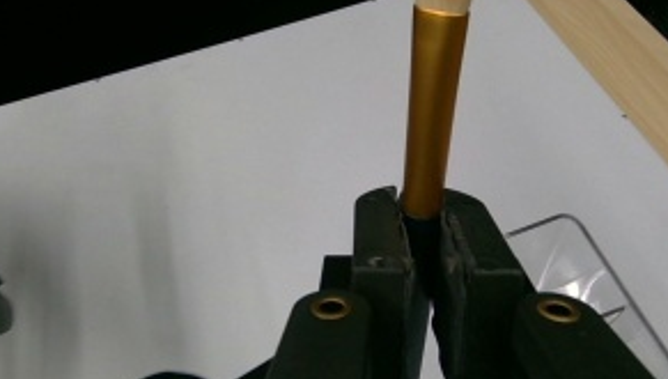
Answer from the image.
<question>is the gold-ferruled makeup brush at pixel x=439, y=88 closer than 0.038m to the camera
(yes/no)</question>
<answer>no</answer>
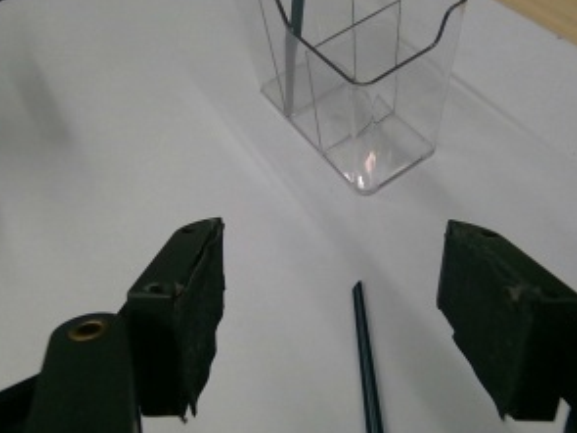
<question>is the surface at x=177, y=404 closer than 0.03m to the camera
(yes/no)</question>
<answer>no</answer>
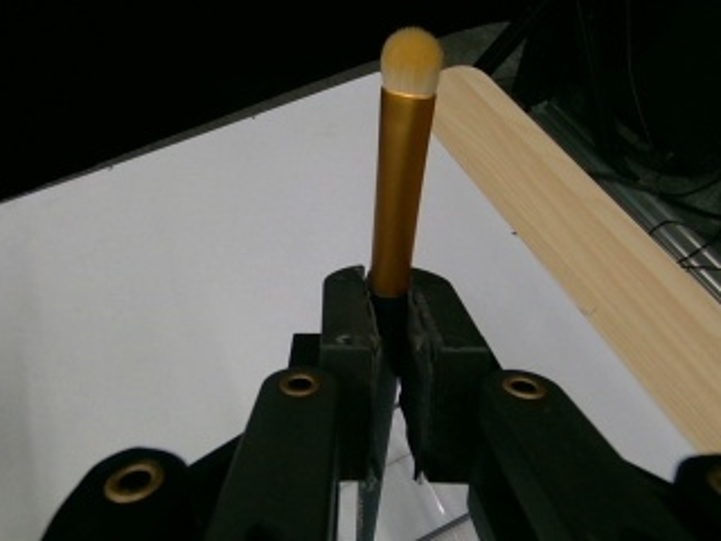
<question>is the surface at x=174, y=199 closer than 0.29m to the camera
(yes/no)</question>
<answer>no</answer>
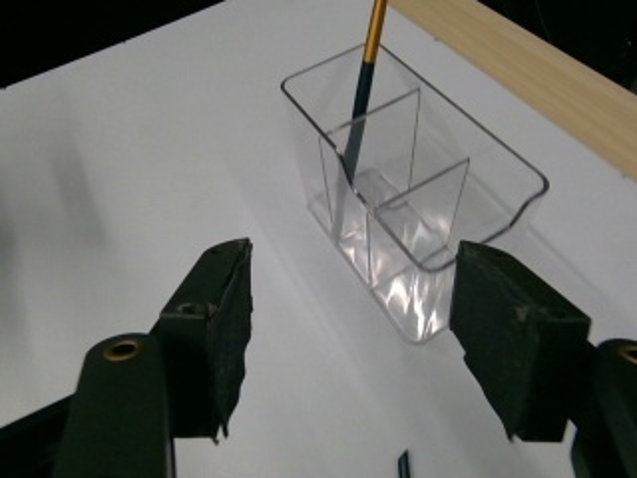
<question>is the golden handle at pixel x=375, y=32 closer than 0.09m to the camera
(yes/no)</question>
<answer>no</answer>
